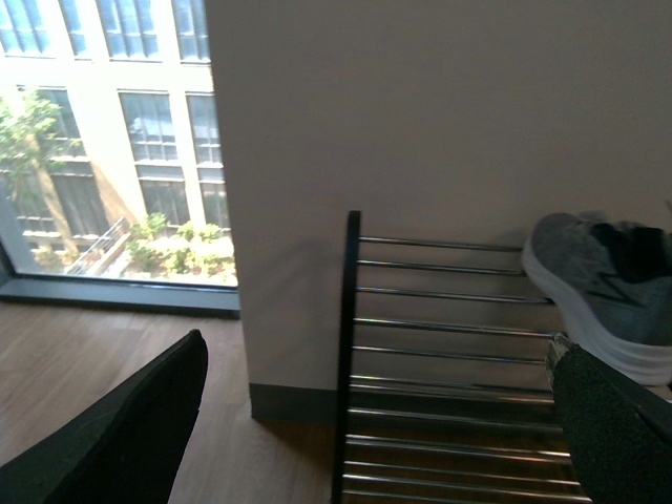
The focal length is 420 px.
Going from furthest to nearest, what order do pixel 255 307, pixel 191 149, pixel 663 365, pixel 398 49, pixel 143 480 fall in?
pixel 191 149
pixel 255 307
pixel 398 49
pixel 663 365
pixel 143 480

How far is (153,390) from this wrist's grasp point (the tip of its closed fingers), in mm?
49

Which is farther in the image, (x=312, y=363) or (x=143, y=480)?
(x=312, y=363)

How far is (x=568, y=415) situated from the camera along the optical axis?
8.6 centimetres

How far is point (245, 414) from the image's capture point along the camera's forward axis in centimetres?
84.5

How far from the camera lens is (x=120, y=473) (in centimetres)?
6.6

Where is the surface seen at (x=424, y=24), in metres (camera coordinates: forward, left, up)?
(0.449, -0.097, 0.251)

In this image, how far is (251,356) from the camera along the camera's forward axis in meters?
0.792

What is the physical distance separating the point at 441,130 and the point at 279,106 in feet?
0.653

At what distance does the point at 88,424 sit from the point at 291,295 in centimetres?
60.2

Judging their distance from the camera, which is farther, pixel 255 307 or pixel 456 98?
pixel 255 307

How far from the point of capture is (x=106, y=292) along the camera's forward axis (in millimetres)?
1105

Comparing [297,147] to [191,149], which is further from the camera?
[191,149]

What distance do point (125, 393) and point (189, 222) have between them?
1.070m

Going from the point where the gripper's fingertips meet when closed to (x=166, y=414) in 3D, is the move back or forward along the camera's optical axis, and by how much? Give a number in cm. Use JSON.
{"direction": "back", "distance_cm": 2.2}

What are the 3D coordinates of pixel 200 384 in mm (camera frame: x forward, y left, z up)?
(98, 32, -30)

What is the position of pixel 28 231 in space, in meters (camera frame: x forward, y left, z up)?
(1.142, 0.842, 0.071)

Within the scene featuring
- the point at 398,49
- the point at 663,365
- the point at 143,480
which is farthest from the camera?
the point at 398,49

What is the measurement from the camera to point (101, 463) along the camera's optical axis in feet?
0.205

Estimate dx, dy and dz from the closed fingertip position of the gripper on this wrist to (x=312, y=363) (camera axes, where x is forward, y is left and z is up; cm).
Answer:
(68.1, 5.1, -17.8)

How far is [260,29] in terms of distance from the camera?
1.518 ft

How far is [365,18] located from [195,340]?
459 millimetres

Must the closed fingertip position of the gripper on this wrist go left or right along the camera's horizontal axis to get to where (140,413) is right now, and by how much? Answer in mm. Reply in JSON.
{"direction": "left", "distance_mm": 43}

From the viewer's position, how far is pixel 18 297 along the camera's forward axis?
3.587 feet

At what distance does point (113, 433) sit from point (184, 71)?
36.14 inches

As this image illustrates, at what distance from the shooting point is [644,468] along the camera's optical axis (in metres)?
0.071

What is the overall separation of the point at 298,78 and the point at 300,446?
0.652 m
